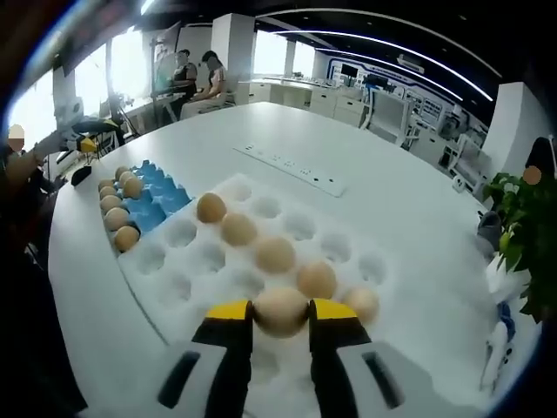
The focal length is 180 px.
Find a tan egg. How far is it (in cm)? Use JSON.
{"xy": [211, 208], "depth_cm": 21.6}
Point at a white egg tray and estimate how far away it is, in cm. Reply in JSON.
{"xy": [180, 270], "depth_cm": 16.7}
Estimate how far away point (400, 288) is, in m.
0.203
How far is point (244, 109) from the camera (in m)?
0.786
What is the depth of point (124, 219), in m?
0.190
